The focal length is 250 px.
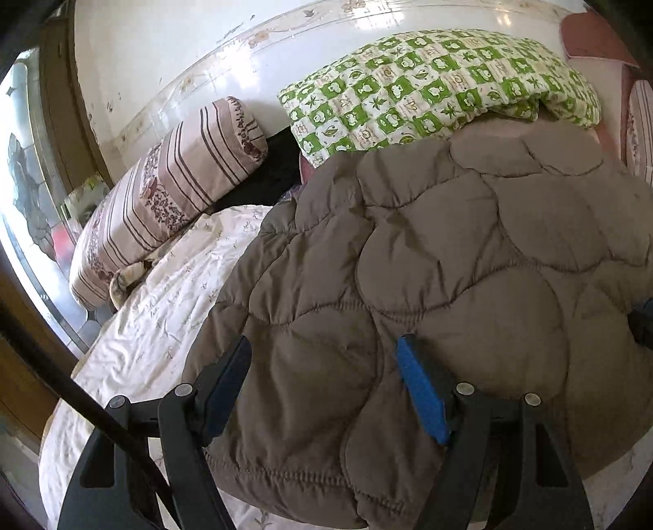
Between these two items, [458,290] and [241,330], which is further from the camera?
[241,330]

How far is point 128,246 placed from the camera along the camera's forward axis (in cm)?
48.1

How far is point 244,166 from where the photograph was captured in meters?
0.50

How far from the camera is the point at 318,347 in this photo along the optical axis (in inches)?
5.51

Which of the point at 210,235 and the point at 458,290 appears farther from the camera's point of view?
the point at 210,235

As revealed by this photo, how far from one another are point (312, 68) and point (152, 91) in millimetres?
633

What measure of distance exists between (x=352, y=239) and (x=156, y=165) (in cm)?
56.1

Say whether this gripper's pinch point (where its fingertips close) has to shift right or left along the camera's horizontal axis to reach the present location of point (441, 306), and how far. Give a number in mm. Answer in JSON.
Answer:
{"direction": "right", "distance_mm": 60}

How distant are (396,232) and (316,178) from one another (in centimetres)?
11.6

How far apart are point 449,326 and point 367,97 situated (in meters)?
0.40

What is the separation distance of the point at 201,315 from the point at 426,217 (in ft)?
1.03

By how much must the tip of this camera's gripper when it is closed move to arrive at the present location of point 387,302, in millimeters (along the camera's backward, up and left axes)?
(-2, 18, -34)

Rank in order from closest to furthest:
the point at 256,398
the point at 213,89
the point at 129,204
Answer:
the point at 256,398 → the point at 129,204 → the point at 213,89

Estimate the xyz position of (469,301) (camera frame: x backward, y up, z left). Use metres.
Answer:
(-0.110, -0.015, -0.072)

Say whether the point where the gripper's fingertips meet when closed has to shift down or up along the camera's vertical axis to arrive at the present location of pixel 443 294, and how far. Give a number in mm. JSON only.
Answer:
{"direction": "up", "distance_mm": 23}

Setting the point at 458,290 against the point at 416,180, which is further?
the point at 416,180

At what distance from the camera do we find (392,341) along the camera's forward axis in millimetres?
122

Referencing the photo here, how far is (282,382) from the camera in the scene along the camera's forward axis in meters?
0.13

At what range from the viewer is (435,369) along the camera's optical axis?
0.08 metres

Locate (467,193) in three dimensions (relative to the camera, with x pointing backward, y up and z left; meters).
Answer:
(-0.146, 0.054, -0.098)

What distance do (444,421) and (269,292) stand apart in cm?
14.9

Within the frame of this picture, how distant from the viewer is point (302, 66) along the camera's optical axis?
0.54m

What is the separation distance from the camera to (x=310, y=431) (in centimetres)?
10.6

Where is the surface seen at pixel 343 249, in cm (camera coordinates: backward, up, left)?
(-17.1, 1.5, -1.3)

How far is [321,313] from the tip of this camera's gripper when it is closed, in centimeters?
2.4

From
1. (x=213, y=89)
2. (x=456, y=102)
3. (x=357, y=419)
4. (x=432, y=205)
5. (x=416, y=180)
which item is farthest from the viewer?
(x=213, y=89)

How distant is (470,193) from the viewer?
0.474ft
